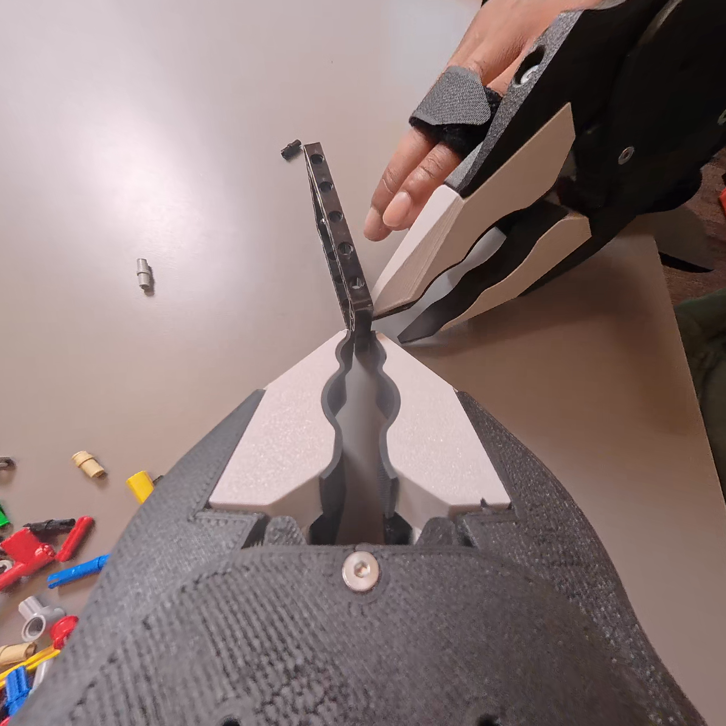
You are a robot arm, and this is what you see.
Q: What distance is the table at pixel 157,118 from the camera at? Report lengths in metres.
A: approximately 0.196 m
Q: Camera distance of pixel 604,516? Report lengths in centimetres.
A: approximately 16.6 cm
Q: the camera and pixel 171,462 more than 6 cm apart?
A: yes
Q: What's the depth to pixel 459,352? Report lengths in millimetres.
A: approximately 183 mm
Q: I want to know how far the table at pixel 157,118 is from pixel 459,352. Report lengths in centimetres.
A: approximately 24.4 cm
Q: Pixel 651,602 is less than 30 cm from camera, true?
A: yes
